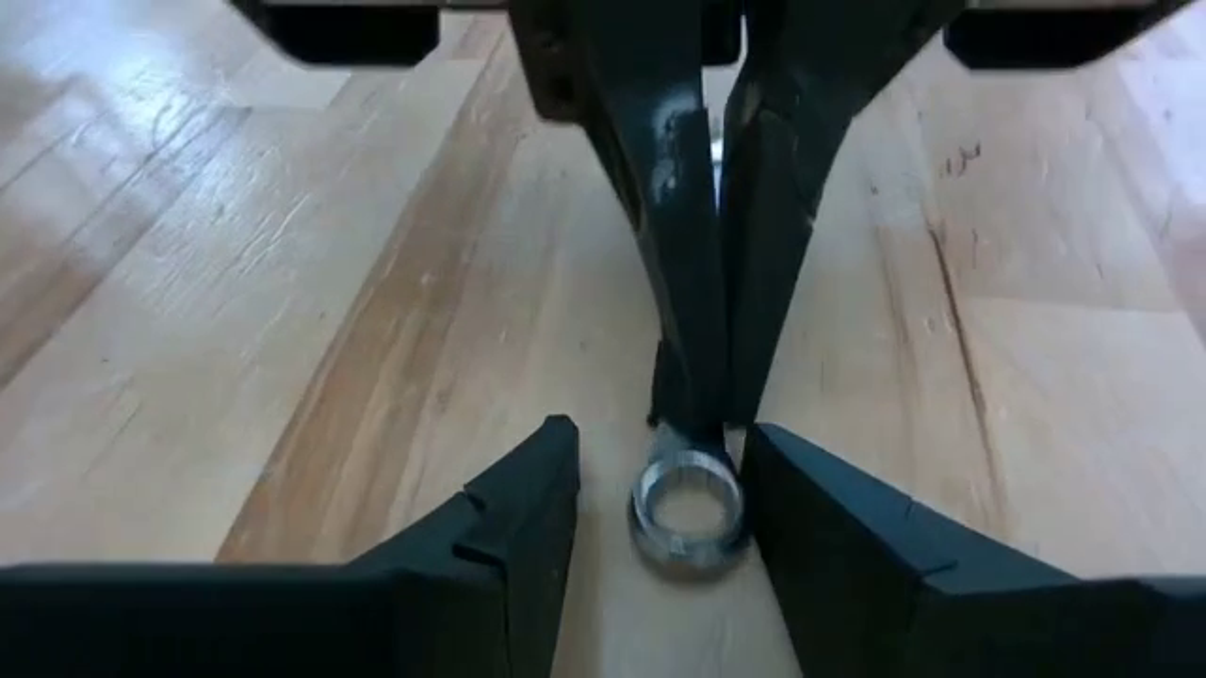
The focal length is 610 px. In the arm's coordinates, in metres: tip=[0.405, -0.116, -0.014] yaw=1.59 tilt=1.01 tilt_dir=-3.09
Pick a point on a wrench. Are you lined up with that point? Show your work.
Wrench: at (686, 516)
Where the gripper would land if it went straight down: (665, 451)
Error right in the image ~ 0.004 m
Error up in the image ~ -0.010 m
Image right, in the arm's axes = (cos(yaw), sin(yaw)) = (cos(1.59), sin(1.59)) = (-0.019, 1.000)
Image up, in the arm's axes = (-sin(yaw), cos(yaw)) = (-1.000, -0.019)
Move = error right * image right + error up * image up = 0.004 * (-0.019, 1.000) + (-0.010) * (-1.000, -0.019) = (0.010, 0.004) m
New position = tip + move = (0.405, -0.116) + (0.010, 0.004) = (0.415, -0.112) m
Length of the move = sqrt(0.010**2 + 0.004**2) = 0.011 m
Lined up (within 0.02 m)? 0.011 < 0.02, so yes
